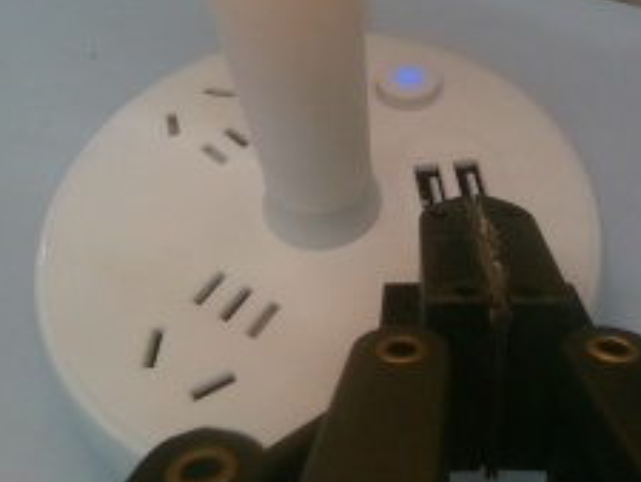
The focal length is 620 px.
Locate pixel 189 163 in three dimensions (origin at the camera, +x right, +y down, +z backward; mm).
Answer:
(-28, -17, -140)

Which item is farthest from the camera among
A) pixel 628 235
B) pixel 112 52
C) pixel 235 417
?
pixel 112 52

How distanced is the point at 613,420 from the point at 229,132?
0.109 metres

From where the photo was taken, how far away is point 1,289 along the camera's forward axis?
6.43 inches

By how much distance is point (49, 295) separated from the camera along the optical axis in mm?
125

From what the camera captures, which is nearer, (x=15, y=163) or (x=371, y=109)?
(x=371, y=109)

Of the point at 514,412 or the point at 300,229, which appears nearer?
the point at 514,412

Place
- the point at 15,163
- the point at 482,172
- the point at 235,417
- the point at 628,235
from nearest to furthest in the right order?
the point at 235,417 < the point at 482,172 < the point at 628,235 < the point at 15,163

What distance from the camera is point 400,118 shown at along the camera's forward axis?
0.142 metres

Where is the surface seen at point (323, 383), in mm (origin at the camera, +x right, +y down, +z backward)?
(1, 24, -108)

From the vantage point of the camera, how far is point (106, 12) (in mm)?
226

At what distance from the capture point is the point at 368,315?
0.375 ft

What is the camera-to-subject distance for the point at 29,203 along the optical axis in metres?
0.178

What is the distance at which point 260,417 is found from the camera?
10.6 centimetres

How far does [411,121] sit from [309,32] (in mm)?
60

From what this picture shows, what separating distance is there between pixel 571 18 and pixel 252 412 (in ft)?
0.572

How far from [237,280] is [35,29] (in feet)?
0.501

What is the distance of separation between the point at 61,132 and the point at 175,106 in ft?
0.197

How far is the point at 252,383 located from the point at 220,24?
0.193 feet

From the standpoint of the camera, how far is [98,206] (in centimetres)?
13.6

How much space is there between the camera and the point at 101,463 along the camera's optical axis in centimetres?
13.6

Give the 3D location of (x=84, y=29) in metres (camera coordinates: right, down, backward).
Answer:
(-0.079, -0.072, -0.222)

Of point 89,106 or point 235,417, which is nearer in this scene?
point 235,417
